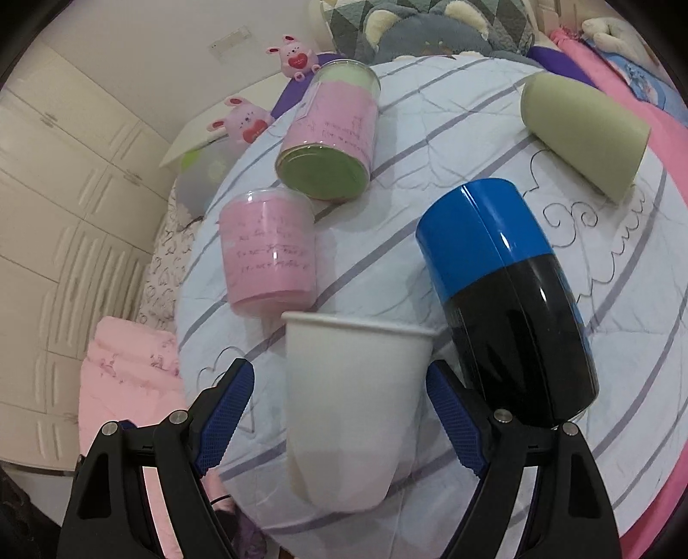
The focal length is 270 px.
Q1. What is the true 3D distance from the spot at pixel [372, 335] to the spot at pixel [529, 378]? Roughly is fine. Tell me briefly.
A1. About 0.06 meters.

Q2. Assess if the spot at pixel [372, 335] is at a larger distance from the camera than the spot at pixel [247, 226]. Return a boolean.
A2. False

Q3. What's the depth to the spot at pixel [311, 71]? Roughly is fine. Answer in a sentence.
A3. It's roughly 0.57 meters from the lens.

Q4. Which one is closer to the lens, the spot at pixel [230, 223] or the spot at pixel [529, 378], in this image? Answer in a sentence.
A4. The spot at pixel [529, 378] is nearer the lens.

